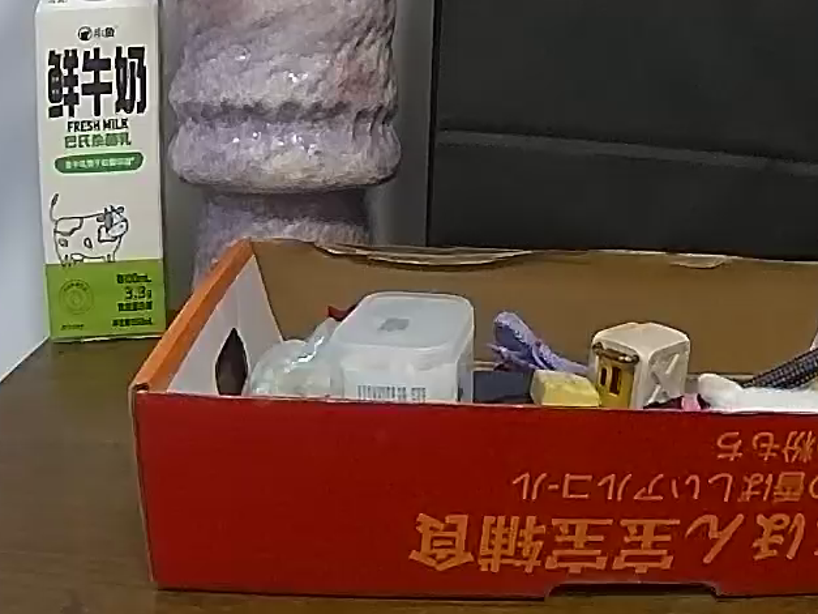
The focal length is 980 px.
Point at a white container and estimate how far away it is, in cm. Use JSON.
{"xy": [407, 349], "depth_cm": 31.1}
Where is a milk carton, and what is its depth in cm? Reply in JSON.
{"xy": [95, 18], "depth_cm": 50.6}
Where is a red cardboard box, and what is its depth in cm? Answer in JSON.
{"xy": [269, 497], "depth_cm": 30.1}
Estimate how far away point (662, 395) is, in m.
0.460
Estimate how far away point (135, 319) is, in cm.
57.2
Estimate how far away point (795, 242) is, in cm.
53.4
